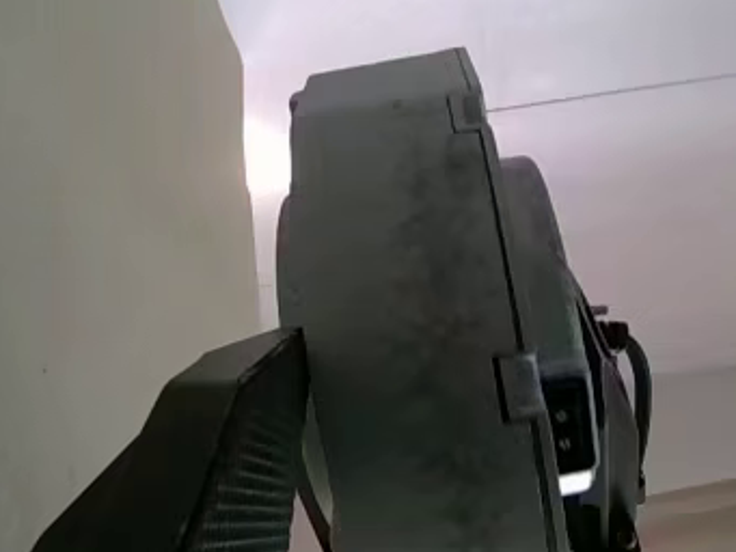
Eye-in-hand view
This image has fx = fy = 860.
Q: In this picture, how far from the camera is the spot at pixel <493, 505>? Use a full sentence.
A: Looking through the camera, the spot at pixel <493, 505> is about 99 millimetres away.
Q: Looking at this photo, is the spot at pixel <279, 453> or the spot at pixel <484, 123> farther from where the picture was taken? Use a full sentence.
A: From the camera's viewpoint, the farther of the spot at pixel <279, 453> and the spot at pixel <484, 123> is the spot at pixel <484, 123>.
Q: Tell me the distance from the camera to the spot at pixel <393, 419>. Use a full sentence.
A: The distance from the camera to the spot at pixel <393, 419> is 100 millimetres.
Q: Say the depth of the spot at pixel <538, 391>. Use a full sentence.
A: The camera sees the spot at pixel <538, 391> at a depth of 99 millimetres.
